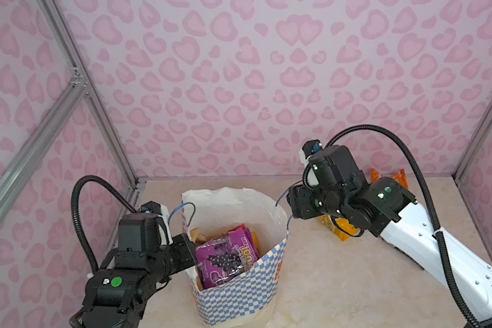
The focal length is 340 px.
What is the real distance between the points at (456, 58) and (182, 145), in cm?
86.2
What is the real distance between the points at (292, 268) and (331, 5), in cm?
70.2
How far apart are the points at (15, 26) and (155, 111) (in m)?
0.382
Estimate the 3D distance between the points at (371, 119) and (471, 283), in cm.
74.1
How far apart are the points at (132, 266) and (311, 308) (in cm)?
53.3
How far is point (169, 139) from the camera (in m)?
1.130
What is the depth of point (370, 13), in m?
0.860
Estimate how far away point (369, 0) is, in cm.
83.8
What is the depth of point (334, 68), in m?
0.964
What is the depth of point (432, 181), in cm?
122.5
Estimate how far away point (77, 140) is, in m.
0.952
